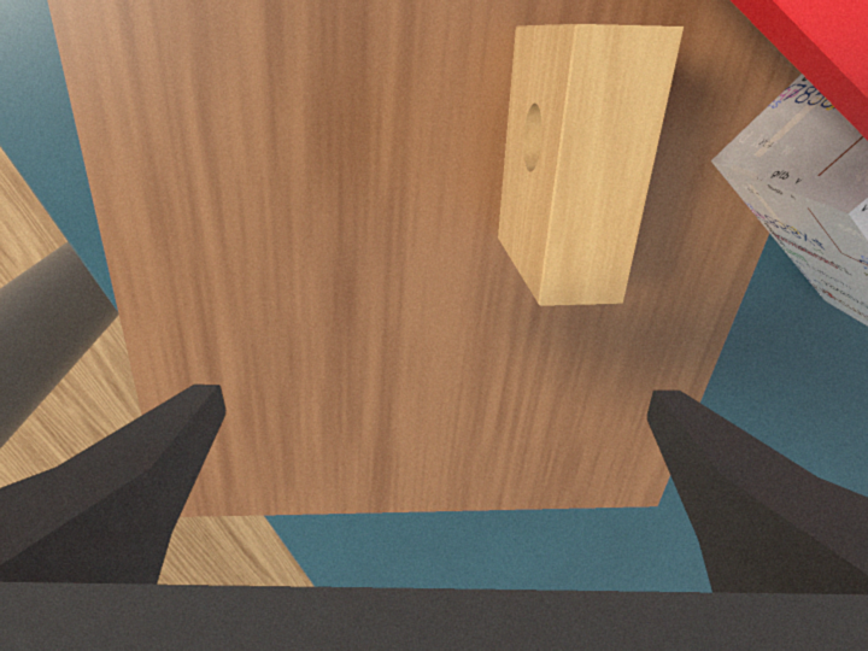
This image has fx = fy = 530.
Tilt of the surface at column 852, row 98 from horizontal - 90 deg
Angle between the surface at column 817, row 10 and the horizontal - 20 deg
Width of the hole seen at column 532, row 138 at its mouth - 0.02 metres
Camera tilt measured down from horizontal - 60 deg
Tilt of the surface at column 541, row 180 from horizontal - 90 deg
